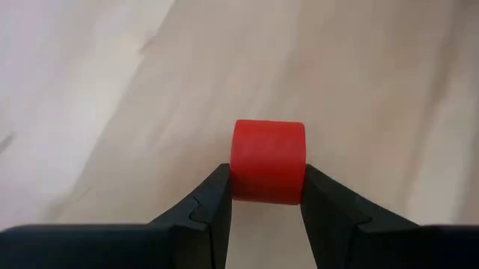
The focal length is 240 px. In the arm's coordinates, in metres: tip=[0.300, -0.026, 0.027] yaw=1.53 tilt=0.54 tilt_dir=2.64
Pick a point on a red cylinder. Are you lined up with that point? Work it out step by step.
Red cylinder: at (268, 145)
Spot straight below the gripper: (263, 179)
Gap right in the image ≈ -0.004 m
Gap up in the image ≈ 0.014 m
Image right, in the arm's axes = (cos(yaw), sin(yaw)) = (cos(1.53), sin(1.53)) = (0.041, 0.999)
Image up, in the arm's axes = (-sin(yaw), cos(yaw)) = (-0.999, 0.041)
Move = gap right × image right + gap up × image up = -0.004 × (0.041, 0.999) + 0.014 × (-0.999, 0.041) = (-0.014, -0.003) m
Goal = tip + move = (0.300, -0.026) + (-0.014, -0.003) = (0.286, -0.029) m
Length of the move = √((-0.014)² + (-0.003)²) = 0.014 m
Lined up (within 0.02 m)? 0.014 < 0.02, so yes
